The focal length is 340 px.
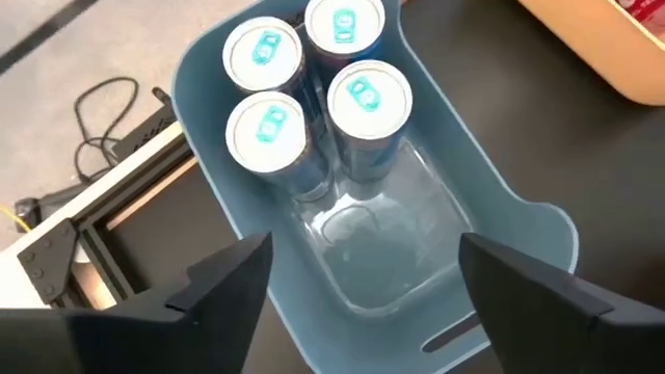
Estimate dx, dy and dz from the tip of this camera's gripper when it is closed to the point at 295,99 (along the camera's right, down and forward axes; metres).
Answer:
(-0.038, -0.081, 0.121)

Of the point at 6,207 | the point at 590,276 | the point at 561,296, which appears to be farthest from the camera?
the point at 6,207

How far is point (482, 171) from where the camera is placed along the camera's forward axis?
0.272 meters

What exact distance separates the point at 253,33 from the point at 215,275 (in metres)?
0.194

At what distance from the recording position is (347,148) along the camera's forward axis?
9.32 inches

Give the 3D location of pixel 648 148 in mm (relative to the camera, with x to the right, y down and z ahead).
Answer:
(305, -41, 324)

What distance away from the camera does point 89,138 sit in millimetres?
1315

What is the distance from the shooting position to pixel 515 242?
0.262 metres

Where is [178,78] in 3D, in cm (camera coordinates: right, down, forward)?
(-11.2, -8.0, 23.8)

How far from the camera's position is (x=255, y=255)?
0.089 meters

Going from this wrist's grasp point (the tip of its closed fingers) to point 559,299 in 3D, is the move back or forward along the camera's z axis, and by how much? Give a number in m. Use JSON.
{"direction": "back", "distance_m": 0.044}

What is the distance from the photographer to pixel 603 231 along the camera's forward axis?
315 mm

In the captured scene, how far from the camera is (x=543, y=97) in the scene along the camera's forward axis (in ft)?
1.114

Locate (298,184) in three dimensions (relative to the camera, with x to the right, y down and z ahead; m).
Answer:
(-0.028, -0.004, 0.257)

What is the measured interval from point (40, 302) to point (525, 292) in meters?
0.423

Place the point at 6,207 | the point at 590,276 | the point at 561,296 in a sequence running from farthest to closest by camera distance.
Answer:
the point at 6,207
the point at 590,276
the point at 561,296

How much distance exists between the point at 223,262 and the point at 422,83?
25.1 centimetres

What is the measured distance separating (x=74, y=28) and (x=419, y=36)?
1.673 meters

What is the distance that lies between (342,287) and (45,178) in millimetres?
1527

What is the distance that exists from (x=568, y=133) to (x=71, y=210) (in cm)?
51.2

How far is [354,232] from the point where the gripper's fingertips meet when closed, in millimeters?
221

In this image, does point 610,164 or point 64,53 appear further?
point 64,53

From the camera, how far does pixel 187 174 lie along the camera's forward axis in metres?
0.355

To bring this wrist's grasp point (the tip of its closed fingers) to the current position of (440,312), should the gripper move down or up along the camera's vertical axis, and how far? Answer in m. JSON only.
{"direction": "down", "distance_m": 0.077}

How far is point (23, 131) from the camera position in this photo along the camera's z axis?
4.442 ft

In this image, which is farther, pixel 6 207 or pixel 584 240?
pixel 6 207
